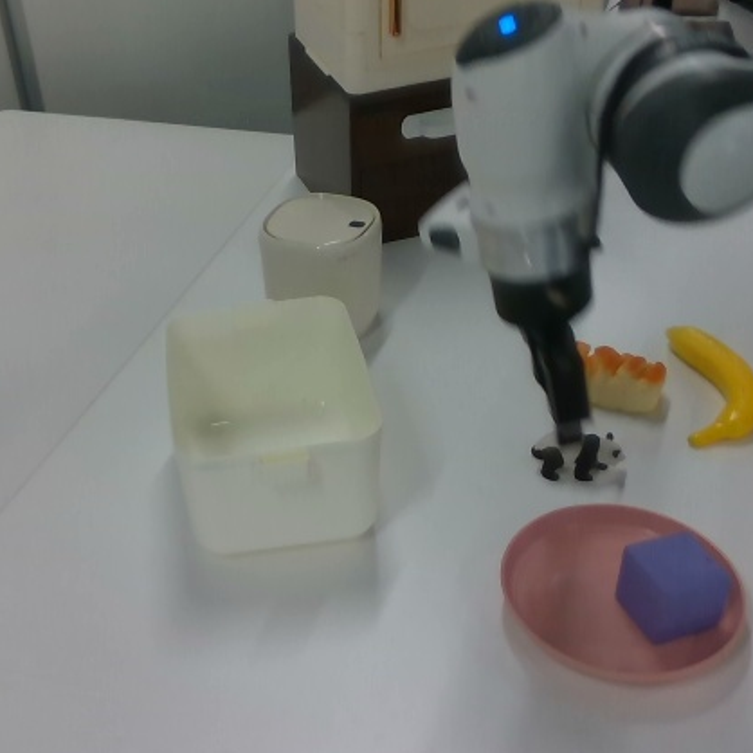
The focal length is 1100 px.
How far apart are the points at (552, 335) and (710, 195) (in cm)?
18.9
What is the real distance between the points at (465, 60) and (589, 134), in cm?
10.5
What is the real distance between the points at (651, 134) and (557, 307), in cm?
17.9
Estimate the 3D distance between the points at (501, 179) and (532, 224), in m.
0.041
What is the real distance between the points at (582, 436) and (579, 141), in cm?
25.0
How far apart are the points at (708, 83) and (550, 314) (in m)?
0.215
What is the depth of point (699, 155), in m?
0.635
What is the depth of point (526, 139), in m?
0.705
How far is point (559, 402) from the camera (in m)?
0.813
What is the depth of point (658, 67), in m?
0.667
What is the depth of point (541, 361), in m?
0.847
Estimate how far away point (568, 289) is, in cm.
79.2
